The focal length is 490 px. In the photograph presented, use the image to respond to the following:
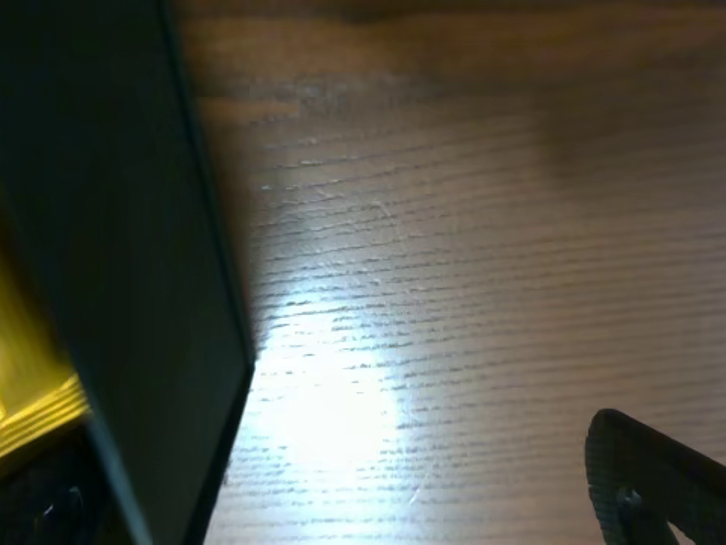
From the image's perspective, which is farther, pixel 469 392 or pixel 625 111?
pixel 469 392

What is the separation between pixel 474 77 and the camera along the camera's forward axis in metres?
0.13

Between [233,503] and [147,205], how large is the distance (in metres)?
0.13

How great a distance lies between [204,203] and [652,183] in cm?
12.9

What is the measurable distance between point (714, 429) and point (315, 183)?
164 mm

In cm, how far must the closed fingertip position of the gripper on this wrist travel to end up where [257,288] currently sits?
7.1

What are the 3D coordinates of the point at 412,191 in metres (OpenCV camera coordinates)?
(0.014, -0.023, 0.143)

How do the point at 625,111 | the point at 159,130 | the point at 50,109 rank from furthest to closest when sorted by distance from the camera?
the point at 625,111 → the point at 159,130 → the point at 50,109

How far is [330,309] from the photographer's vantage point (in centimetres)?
15.6

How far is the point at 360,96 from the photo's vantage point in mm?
132

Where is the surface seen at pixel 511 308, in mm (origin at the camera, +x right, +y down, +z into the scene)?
(47, 11, 158)

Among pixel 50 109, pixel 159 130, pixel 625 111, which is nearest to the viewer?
pixel 50 109

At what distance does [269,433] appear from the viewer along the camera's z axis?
173mm

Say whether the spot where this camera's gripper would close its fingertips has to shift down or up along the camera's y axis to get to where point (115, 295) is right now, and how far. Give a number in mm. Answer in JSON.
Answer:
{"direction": "up", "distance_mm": 30}

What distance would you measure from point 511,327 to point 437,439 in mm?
49

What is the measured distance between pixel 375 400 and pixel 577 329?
0.230ft

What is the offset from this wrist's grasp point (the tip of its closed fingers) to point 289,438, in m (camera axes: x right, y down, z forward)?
(-0.022, 0.025, 0.079)

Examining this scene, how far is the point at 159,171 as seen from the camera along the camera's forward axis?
10.8 cm

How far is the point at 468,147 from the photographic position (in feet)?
0.46

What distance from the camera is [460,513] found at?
189 millimetres

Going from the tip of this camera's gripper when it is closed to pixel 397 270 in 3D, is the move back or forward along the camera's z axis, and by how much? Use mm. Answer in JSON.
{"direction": "forward", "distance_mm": 57}

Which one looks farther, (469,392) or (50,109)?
(469,392)

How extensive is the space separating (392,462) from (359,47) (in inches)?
5.44

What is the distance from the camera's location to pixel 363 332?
0.522 feet

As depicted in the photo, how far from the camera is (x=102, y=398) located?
0.248ft

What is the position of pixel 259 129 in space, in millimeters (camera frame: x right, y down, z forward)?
(-29, -40, 134)

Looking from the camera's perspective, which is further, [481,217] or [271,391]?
[271,391]
